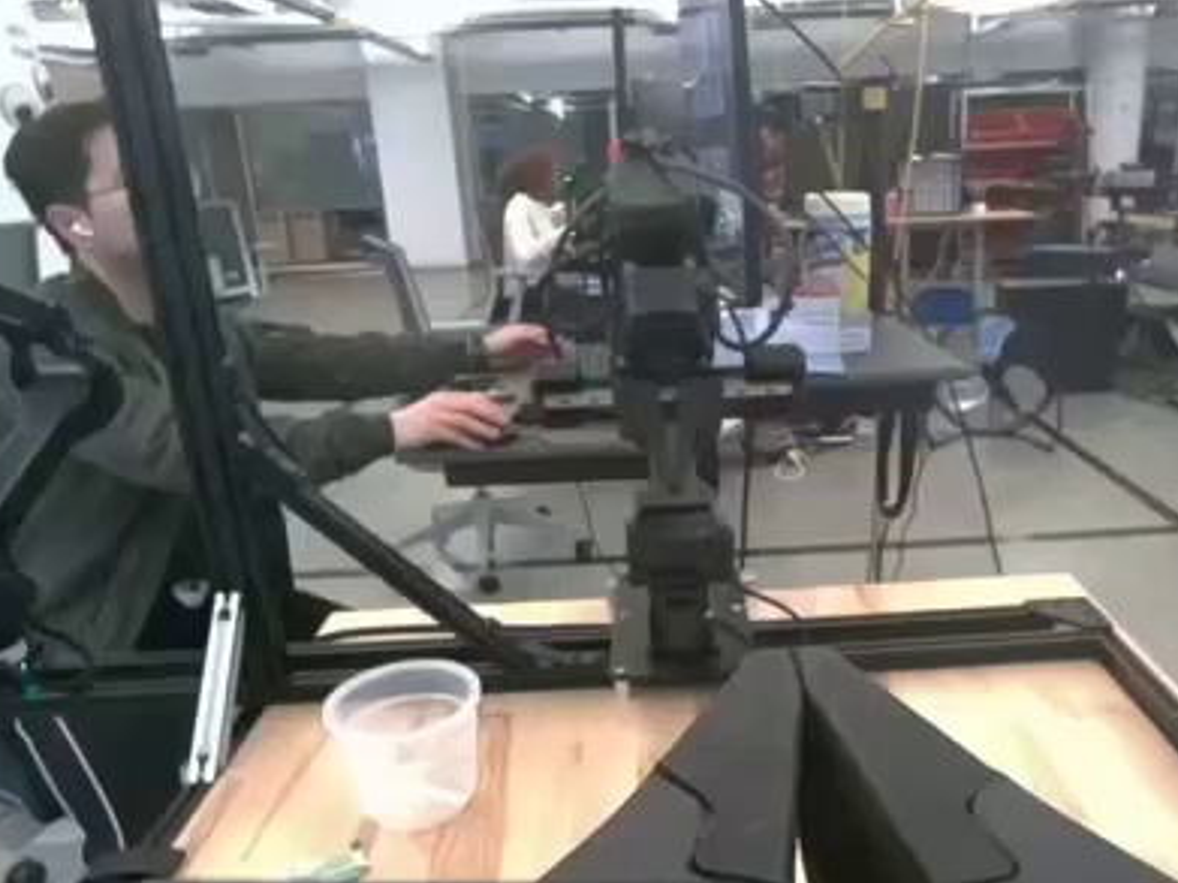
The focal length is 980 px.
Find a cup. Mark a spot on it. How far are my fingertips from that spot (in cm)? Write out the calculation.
Where the fingertips would meet: at (793, 682), depth ≈ 10.9 cm
Cup: at (399, 712), depth ≈ 70.7 cm
Forward = object depth − fingertip depth = 70.7 − 10.9 = 59.8 cm
Right of the fingertips ≈ -22.8 cm
Down from the fingertips ≈ 12.4 cm
Total distance = √(forward² + right² + down²) = √(59.8² + (-22.8)² + 12.4²) = 65.2 cm
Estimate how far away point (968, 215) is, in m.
4.412
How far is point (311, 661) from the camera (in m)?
0.865
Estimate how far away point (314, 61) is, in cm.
389.6
